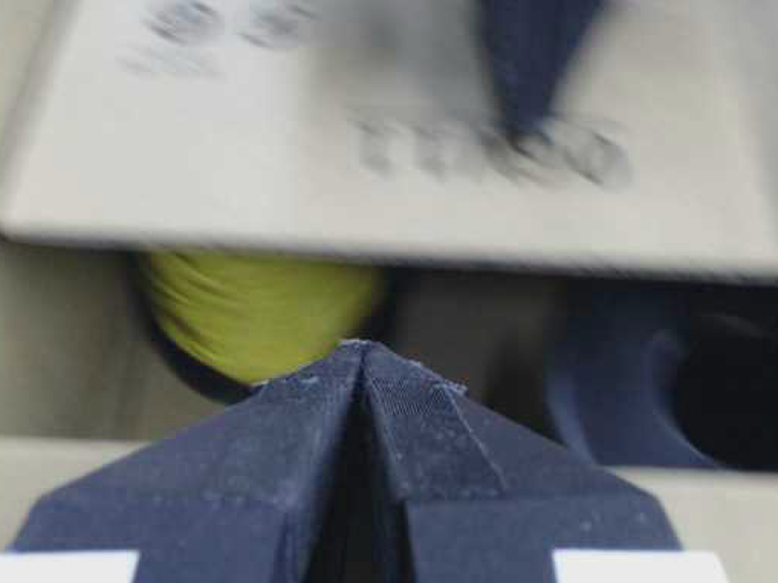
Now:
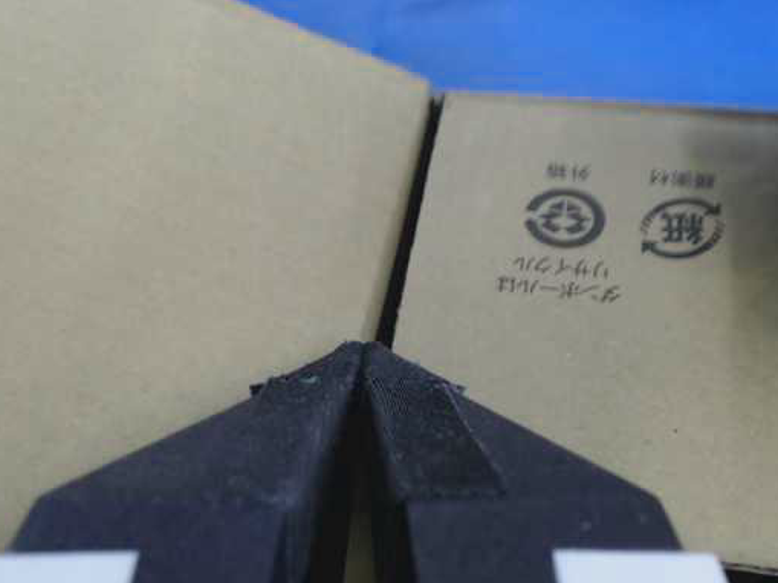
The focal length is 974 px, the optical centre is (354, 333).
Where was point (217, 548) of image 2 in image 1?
on the gripper
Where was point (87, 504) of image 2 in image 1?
on the gripper
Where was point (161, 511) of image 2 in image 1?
on the gripper
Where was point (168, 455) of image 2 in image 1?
on the gripper
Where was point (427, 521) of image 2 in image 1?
on the gripper
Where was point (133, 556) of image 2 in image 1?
on the gripper
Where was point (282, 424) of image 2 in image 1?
on the gripper
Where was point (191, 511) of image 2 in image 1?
on the gripper
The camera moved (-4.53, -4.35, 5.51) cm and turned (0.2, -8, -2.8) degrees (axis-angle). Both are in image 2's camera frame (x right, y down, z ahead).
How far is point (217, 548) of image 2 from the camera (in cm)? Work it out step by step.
Same point in image 1: it moves with the camera, so can't triangulate
Depth by eye ≈ 7.1 cm
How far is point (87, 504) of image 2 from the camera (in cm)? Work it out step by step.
Same point in image 1: it moves with the camera, so can't triangulate
Depth by eye ≈ 7.6 cm
